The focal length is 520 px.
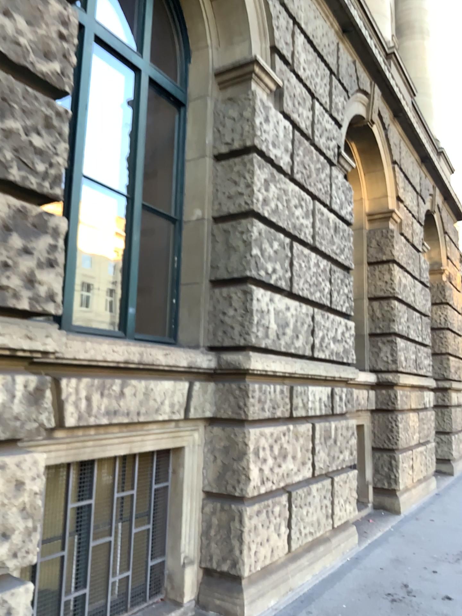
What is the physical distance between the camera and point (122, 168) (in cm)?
365

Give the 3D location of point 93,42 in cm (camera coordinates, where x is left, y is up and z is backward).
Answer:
(88, 170, -329)

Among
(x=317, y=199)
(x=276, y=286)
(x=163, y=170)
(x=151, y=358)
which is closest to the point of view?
(x=151, y=358)

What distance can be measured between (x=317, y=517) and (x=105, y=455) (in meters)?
2.46

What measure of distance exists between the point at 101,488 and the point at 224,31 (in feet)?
11.7

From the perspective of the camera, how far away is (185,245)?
3.99 meters

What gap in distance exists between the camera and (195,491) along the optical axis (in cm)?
364

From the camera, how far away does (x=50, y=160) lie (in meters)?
2.26

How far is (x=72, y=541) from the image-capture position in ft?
9.72

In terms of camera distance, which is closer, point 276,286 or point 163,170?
point 276,286

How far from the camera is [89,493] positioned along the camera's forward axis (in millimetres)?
3011

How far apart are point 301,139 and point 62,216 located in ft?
9.97

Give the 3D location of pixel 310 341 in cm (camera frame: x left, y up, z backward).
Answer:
(-69, -29, -449)

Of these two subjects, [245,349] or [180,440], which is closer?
[180,440]

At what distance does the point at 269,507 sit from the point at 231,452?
1.85 feet

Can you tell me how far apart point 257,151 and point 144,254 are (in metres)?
1.21

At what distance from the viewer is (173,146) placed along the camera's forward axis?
15.3 ft

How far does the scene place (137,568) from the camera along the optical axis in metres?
3.37

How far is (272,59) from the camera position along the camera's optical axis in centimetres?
433

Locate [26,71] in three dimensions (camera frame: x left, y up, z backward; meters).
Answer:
(0.87, 1.00, -2.17)

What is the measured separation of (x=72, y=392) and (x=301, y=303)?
2273 mm

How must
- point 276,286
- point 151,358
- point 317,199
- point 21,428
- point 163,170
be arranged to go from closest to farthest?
point 21,428 → point 151,358 → point 276,286 → point 163,170 → point 317,199

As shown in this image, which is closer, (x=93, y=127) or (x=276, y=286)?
(x=93, y=127)
